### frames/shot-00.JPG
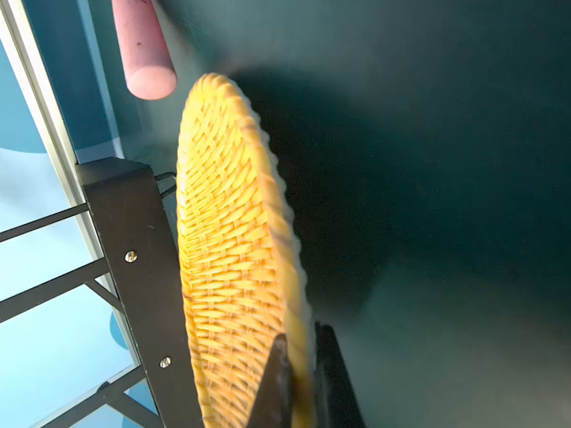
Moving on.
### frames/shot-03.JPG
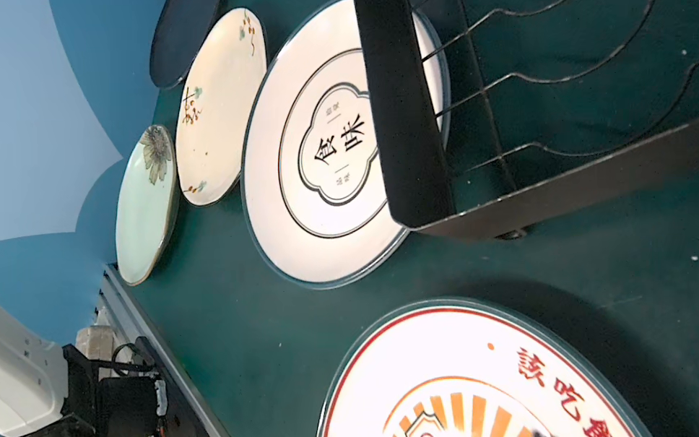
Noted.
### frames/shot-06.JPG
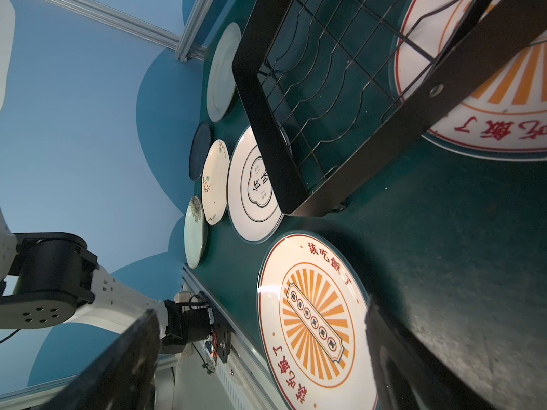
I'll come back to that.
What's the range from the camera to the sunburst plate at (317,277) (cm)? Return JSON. {"answer_cm": 29.0}
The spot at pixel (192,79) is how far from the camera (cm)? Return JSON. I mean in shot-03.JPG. {"answer_cm": 55.9}
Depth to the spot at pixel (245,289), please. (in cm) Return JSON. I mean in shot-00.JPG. {"answer_cm": 15.2}
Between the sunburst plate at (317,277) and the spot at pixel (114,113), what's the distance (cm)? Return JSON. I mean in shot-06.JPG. {"answer_cm": 75.7}
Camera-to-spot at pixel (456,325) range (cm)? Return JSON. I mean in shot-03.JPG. {"answer_cm": 26.1}
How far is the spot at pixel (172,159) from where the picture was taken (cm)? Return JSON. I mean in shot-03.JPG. {"answer_cm": 57.6}
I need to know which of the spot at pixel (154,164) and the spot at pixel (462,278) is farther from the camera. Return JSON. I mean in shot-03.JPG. {"answer": "spot at pixel (154,164)"}
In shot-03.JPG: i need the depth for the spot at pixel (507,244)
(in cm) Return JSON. {"answer_cm": 26.5}
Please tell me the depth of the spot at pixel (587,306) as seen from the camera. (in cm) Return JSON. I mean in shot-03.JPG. {"answer_cm": 23.3}
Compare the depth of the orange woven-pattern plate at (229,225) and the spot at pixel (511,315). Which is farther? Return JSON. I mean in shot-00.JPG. {"answer": "orange woven-pattern plate at (229,225)"}
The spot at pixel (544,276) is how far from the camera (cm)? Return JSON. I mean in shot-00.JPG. {"answer_cm": 6.6}
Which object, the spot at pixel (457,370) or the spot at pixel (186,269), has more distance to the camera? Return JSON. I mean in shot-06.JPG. {"answer": "spot at pixel (186,269)"}
